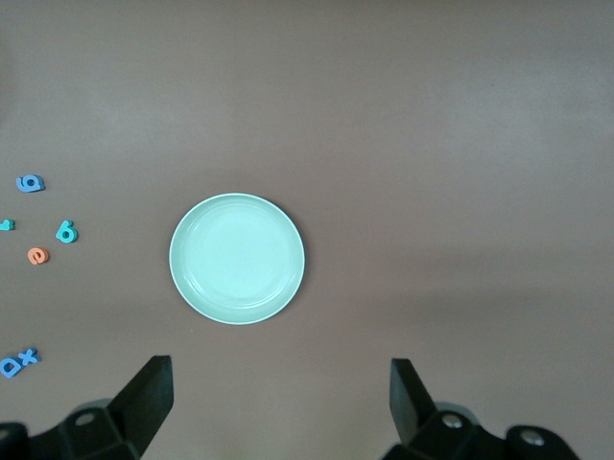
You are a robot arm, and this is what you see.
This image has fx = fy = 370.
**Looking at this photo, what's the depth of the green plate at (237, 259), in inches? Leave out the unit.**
22.3

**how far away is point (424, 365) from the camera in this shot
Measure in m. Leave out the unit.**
0.602

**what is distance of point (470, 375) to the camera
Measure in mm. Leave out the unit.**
605

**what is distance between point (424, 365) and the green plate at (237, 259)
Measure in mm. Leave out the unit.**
347

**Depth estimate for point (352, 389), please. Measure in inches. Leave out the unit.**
23.9

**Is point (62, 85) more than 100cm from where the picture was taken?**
Nope.

